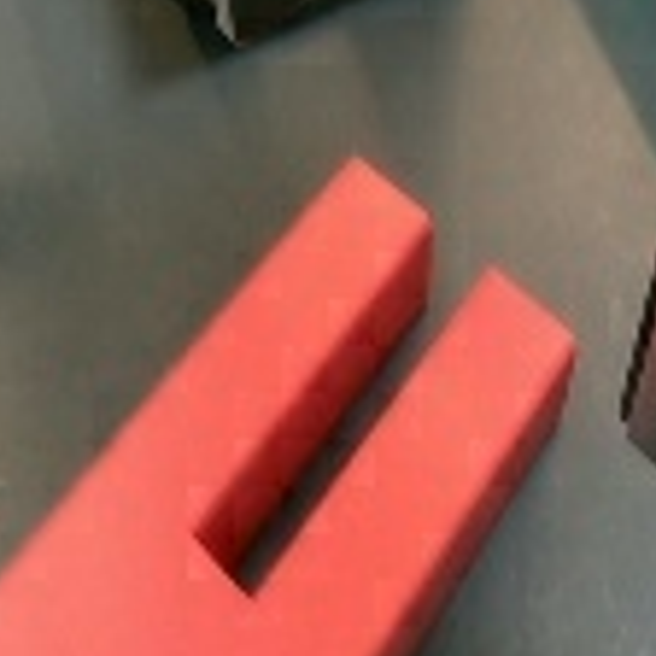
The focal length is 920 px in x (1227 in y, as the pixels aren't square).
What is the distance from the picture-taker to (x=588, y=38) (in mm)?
260

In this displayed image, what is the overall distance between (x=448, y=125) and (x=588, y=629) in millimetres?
111

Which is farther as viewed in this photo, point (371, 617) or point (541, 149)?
point (541, 149)

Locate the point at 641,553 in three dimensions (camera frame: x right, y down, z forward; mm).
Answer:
(68, 37, 193)

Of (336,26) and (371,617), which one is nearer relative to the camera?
(371,617)

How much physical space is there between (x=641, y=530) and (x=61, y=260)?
150mm

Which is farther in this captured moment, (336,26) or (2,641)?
(336,26)

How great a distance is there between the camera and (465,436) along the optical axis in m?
0.181

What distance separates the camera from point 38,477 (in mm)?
212

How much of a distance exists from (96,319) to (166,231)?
0.99 inches

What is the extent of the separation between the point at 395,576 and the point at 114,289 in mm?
101

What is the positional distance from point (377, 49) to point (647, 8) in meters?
0.081

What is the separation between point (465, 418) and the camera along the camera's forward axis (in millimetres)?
182

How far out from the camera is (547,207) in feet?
0.770

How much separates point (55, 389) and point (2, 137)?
67 millimetres

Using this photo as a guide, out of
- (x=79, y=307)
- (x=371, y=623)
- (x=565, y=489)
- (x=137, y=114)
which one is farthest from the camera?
(x=137, y=114)

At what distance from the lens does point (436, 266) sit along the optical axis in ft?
0.752

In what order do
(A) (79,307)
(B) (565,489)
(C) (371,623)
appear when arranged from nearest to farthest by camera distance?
(C) (371,623) < (B) (565,489) < (A) (79,307)

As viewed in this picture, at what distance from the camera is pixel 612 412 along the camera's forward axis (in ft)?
0.681

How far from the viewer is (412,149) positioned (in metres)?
0.246

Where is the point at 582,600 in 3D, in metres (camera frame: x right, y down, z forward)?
(0.054, 0.043, 0.189)

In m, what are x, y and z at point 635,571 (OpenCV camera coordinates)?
(0.066, 0.039, 0.191)

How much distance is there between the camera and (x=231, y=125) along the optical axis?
254 millimetres
